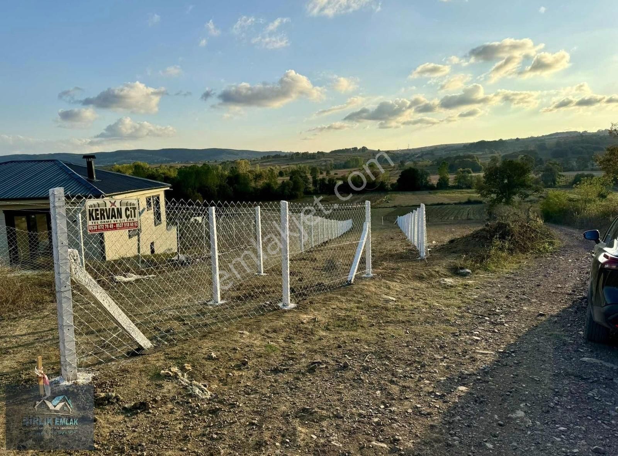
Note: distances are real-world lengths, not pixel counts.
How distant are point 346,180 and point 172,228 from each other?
95.2 ft

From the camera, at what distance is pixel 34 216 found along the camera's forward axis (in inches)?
622

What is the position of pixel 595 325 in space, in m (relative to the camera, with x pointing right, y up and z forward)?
(3.26, -1.11, 4.55)

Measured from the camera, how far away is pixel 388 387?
369 centimetres

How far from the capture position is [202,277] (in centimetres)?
941

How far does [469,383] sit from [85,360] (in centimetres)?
381

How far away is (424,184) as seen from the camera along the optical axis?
5753 centimetres

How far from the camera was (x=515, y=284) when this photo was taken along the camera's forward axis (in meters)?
8.02

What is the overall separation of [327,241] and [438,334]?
43.1 feet

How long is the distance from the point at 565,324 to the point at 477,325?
3.71 feet

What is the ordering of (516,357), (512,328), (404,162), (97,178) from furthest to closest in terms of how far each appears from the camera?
(404,162)
(97,178)
(512,328)
(516,357)

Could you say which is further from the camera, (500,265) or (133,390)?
(500,265)

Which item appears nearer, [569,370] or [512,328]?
[569,370]

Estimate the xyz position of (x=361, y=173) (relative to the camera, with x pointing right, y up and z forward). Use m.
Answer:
(5.25, 5.41, 39.81)

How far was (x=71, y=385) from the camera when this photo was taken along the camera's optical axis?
340 cm

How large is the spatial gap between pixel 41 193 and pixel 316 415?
52.7 ft

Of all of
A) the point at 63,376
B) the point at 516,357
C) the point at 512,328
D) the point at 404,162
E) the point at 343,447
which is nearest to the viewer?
the point at 343,447

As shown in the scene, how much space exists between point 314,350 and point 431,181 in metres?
57.8

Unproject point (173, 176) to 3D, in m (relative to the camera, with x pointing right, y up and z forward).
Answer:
(-17.40, 6.66, 51.19)

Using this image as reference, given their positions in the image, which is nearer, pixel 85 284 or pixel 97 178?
pixel 85 284

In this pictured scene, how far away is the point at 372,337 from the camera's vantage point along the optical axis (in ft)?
16.4

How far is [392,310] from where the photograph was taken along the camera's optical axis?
6148 mm

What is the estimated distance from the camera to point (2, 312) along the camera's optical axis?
638 cm
